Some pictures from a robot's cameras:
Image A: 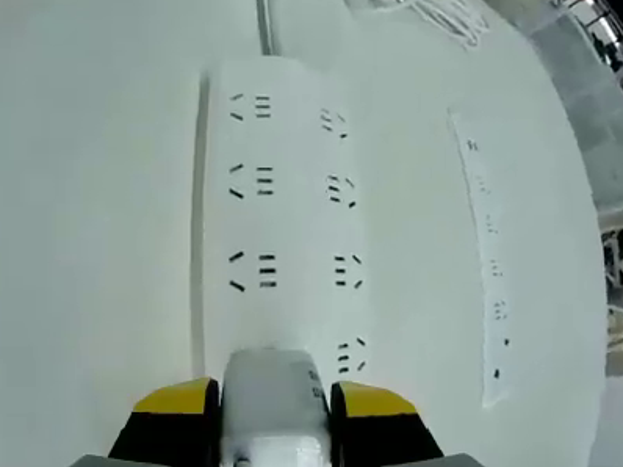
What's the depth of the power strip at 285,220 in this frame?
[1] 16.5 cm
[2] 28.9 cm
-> [1] 16.5 cm
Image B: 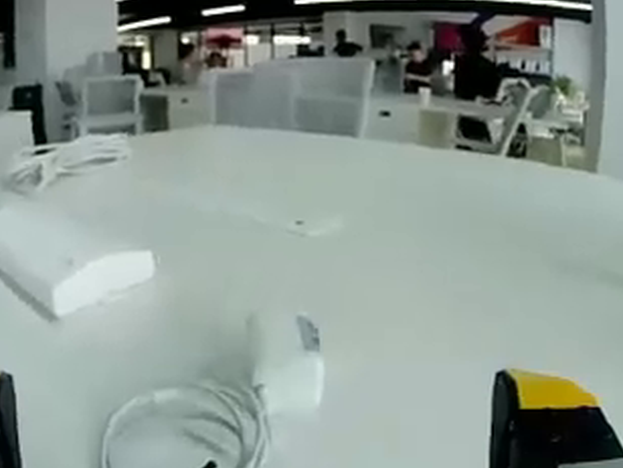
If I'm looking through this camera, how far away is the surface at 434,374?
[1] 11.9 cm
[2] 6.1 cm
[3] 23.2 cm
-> [3] 23.2 cm
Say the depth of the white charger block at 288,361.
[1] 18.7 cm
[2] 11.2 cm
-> [1] 18.7 cm
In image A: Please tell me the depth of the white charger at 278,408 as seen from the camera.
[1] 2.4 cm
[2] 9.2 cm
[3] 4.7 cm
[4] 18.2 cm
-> [2] 9.2 cm
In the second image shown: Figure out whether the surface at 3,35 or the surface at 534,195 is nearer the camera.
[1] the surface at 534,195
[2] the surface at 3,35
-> [1] the surface at 534,195
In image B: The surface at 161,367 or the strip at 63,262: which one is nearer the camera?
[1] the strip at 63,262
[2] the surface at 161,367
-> [2] the surface at 161,367
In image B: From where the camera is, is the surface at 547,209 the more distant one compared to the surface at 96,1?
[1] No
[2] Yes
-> [1] No
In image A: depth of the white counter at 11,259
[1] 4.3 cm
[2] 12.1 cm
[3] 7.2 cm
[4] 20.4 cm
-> [2] 12.1 cm
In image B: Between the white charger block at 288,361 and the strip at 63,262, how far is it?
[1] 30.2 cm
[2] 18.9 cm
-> [2] 18.9 cm
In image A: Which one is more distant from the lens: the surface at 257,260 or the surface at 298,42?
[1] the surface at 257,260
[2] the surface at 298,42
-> [2] the surface at 298,42
